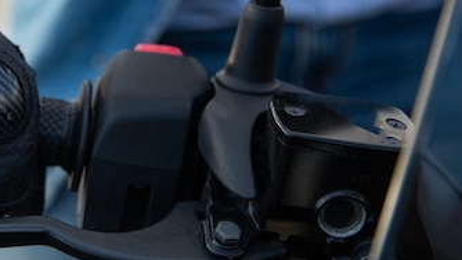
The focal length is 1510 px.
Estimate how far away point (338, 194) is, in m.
0.50
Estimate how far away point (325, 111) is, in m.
0.51
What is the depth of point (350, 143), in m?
0.49
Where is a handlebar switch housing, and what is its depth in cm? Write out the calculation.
Location: (143, 141)
Edges: (116, 231), (168, 54)
Apparent size = sqrt((168 - 116)^2 + (231 - 54)^2) = 184 px
Real size: about 6.5 cm
Depth = focal length * real size / apparent size = 1510 * 6.5 / 184 = 53.3 cm
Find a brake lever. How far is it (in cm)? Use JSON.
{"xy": [93, 248], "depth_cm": 48.8}
